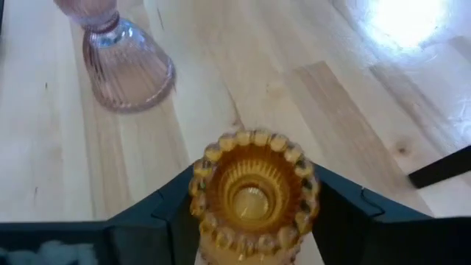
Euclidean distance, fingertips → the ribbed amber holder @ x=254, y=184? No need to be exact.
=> approx. 2cm
